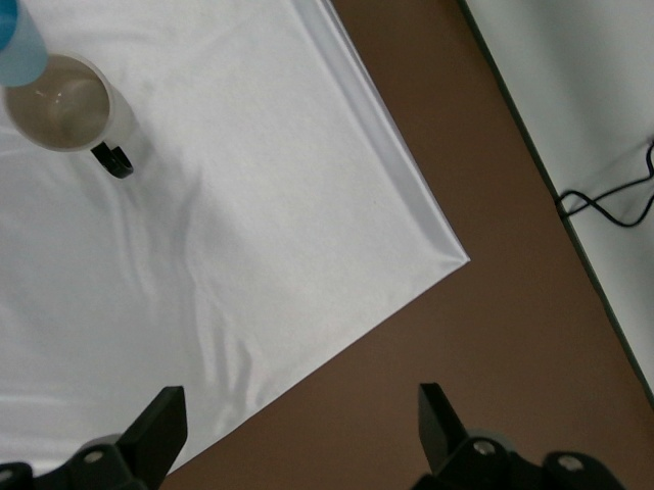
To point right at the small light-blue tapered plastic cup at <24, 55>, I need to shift 24.7 cm left and 20.1 cm up.
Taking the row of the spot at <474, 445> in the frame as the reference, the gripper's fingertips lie above it.
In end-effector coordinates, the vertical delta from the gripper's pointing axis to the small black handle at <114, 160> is 12.2 cm up.
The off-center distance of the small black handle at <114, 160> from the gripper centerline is 22.2 cm left.
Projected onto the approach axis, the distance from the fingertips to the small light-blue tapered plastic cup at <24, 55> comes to 19.8 cm.
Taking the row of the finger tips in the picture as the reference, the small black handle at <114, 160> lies above it.
